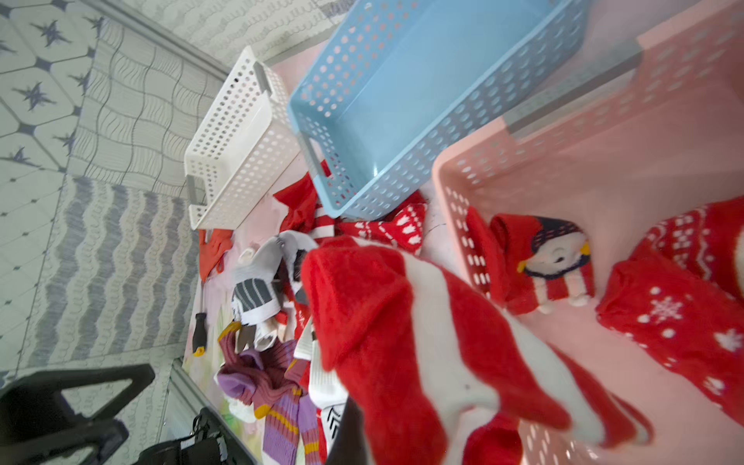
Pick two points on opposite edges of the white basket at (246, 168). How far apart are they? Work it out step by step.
Actual span ≈ 31.3 cm
Edge pixels: (196, 229), (281, 82)
Span in pixels = sqrt((281 - 196)^2 + (229 - 82)^2) = 170 px
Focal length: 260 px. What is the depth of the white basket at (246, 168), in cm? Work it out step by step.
Distance = focal length * actual span / span in pixels = 260 * 31.3 / 170 = 47.9 cm
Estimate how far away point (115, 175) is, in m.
0.565
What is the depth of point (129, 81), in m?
0.573
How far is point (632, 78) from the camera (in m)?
0.175
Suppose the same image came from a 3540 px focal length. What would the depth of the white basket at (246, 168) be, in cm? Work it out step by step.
Distance = focal length * actual span / span in pixels = 3540 * 31.3 / 170 = 651.8 cm
